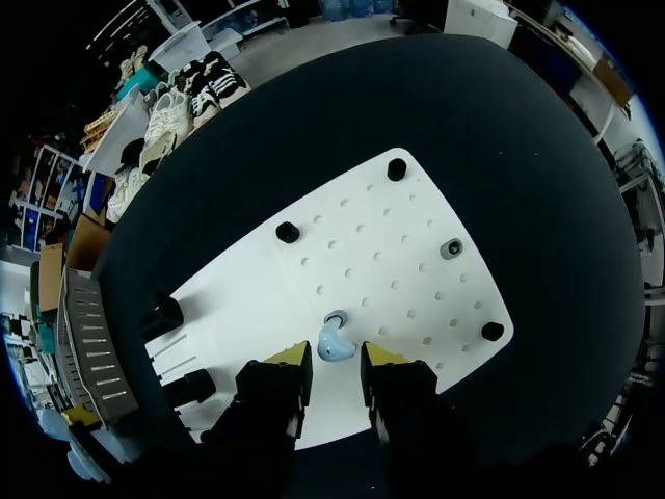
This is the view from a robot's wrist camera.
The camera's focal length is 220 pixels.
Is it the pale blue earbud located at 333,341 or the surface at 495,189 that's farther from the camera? The surface at 495,189
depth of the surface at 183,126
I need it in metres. 0.476 m
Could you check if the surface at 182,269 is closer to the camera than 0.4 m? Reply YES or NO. YES
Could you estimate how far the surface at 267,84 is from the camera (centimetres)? 18.0 cm
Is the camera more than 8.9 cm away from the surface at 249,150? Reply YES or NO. YES
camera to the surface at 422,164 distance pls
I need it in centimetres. 14.1 cm
